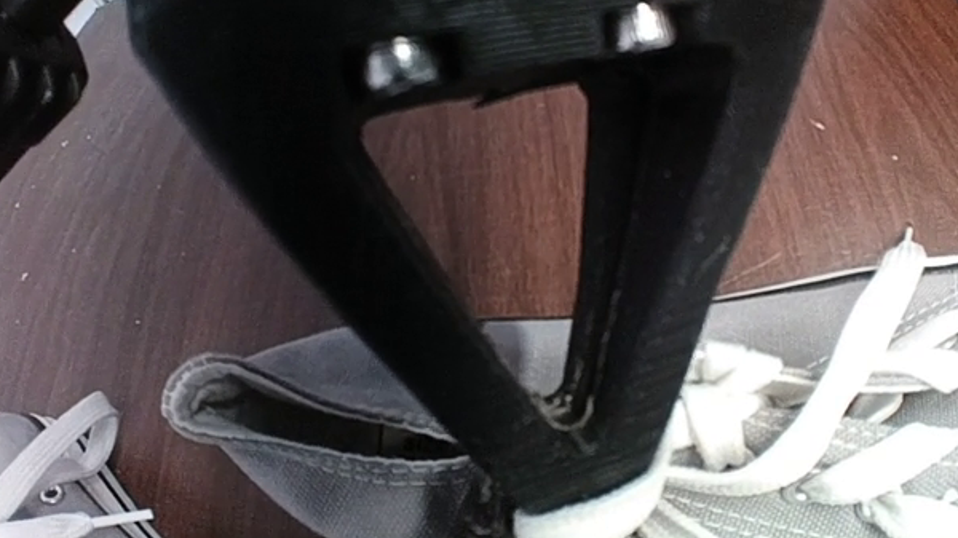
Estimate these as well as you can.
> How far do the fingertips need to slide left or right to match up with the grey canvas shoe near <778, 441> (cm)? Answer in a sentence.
For the fingers to line up with the grey canvas shoe near <778, 441>, the hand should shift 4.3 centimetres to the right.
